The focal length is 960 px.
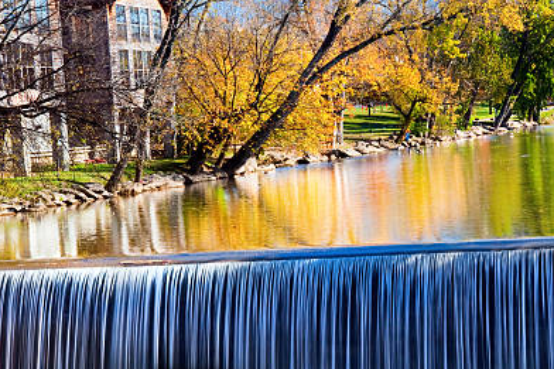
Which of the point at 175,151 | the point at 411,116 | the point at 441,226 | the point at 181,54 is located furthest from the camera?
the point at 411,116

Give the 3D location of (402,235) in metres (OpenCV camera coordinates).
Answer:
(2.08, 0.85, 15.84)

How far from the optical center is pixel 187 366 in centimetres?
1194

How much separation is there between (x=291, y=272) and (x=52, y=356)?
10.5ft

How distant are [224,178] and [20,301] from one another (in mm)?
19703

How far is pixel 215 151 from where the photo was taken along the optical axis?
33368mm

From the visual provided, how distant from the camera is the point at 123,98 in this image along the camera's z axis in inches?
854

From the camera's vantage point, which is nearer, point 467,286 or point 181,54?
point 467,286

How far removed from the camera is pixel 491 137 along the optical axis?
49.6 metres

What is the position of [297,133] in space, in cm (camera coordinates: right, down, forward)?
(74, -185, 3478)

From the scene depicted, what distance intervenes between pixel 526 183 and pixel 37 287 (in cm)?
1389

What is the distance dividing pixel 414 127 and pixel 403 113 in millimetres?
2577

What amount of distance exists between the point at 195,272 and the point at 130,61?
32.0m

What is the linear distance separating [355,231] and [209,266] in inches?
190

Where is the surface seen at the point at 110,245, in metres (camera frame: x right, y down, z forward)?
(-2.88, 1.06, 16.90)

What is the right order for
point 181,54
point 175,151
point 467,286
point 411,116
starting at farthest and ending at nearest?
point 411,116
point 175,151
point 181,54
point 467,286

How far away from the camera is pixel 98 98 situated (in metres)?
21.0

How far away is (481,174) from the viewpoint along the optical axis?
26.5 metres

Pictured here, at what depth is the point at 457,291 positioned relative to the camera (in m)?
11.5

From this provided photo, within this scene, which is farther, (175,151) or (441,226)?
(175,151)

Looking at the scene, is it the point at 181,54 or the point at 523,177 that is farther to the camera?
the point at 181,54

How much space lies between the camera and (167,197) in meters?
26.5

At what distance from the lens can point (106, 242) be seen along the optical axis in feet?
57.0
